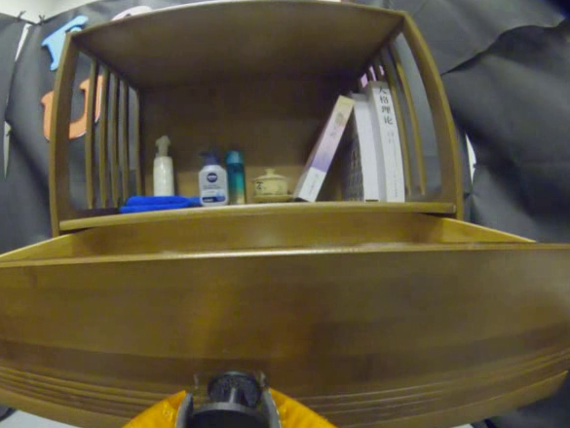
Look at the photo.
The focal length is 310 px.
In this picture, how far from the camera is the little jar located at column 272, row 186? 62.7 centimetres
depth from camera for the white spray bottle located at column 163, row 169 64.3 centimetres
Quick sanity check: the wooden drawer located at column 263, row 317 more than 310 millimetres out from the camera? no
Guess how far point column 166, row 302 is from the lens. 14.0 centimetres
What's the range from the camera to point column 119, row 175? 56.0 centimetres
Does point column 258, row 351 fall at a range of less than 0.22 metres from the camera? yes
